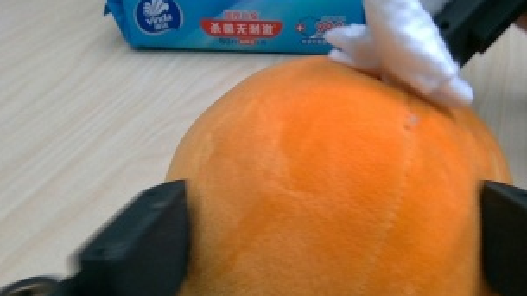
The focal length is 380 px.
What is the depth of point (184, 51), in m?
0.301
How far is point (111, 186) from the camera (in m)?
0.205
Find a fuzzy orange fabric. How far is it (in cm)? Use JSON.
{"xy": [336, 293], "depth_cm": 7.5}
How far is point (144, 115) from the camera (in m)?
0.248
